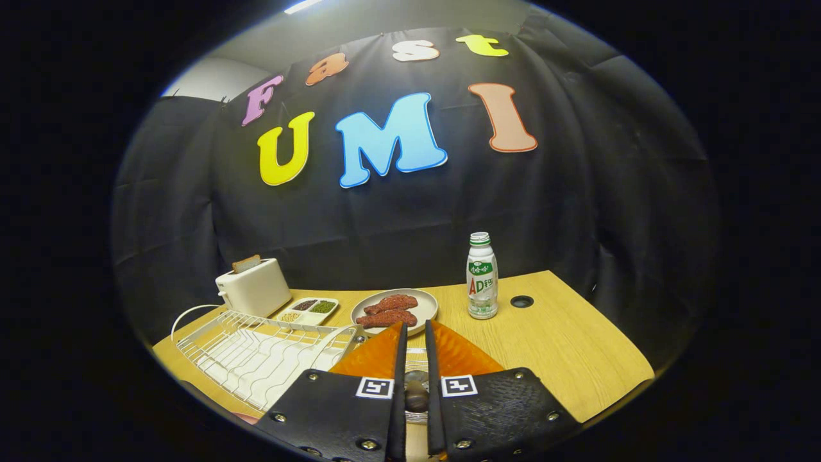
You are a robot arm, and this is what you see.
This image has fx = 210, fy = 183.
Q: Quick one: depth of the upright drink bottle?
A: 36.2 centimetres
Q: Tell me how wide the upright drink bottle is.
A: 5.9 centimetres
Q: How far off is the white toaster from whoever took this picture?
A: 43.0 centimetres
